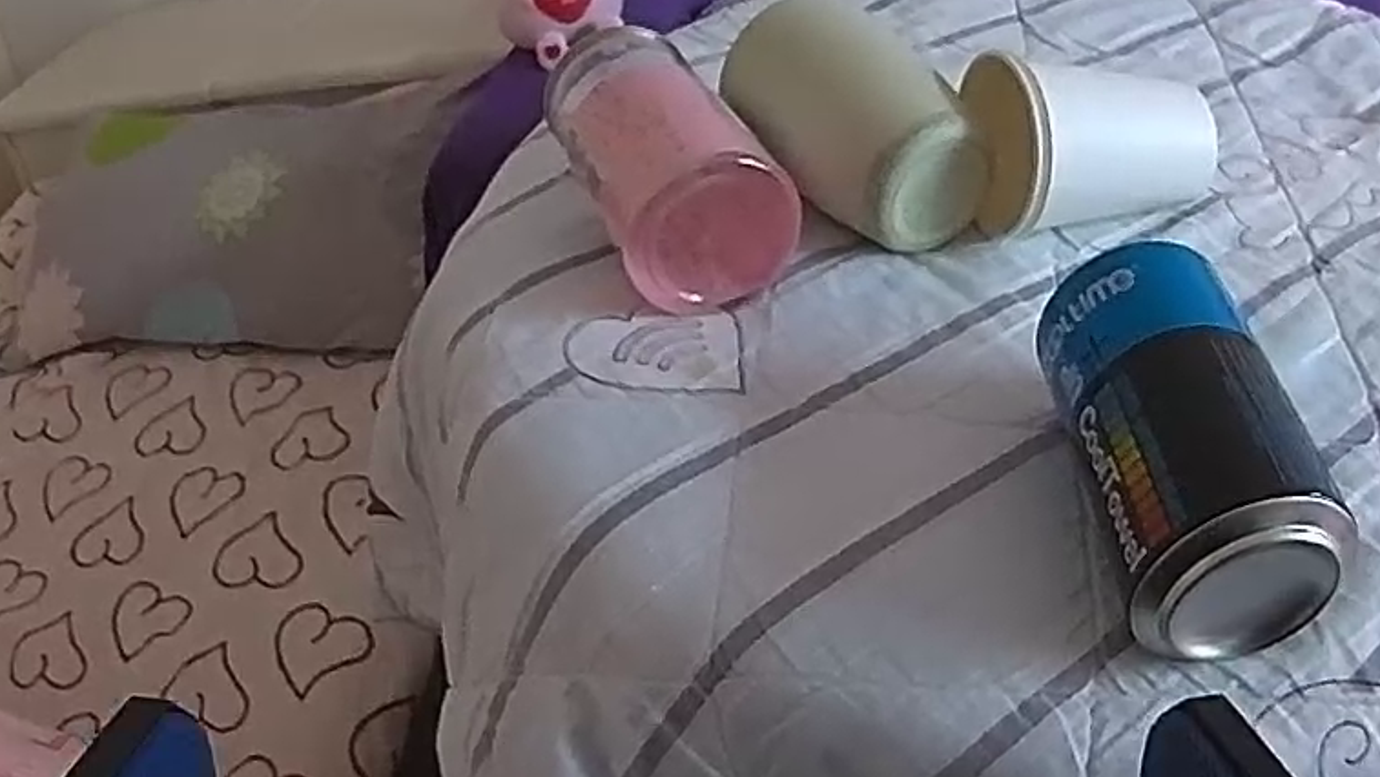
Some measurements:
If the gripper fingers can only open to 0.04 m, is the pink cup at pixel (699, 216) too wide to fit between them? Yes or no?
Yes
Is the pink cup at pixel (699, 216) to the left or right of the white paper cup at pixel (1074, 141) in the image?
left
